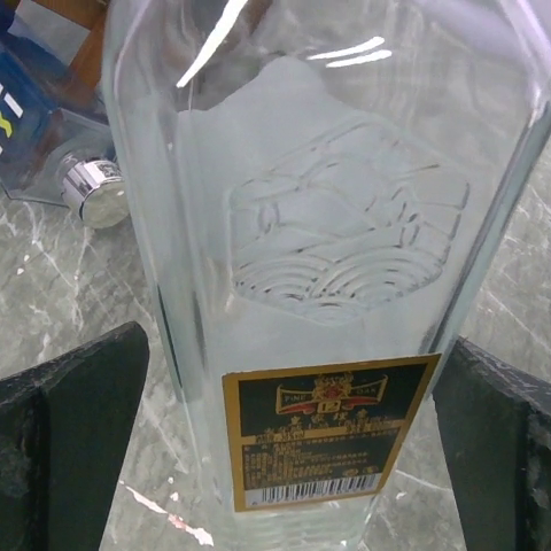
need to line the fingers up with the silver cap, which way, left or right? -> Left.
Please estimate how far the silver cap lies ahead of the gripper tips along its pointing axis. Measure in centimeters. -> Approx. 12.0cm.
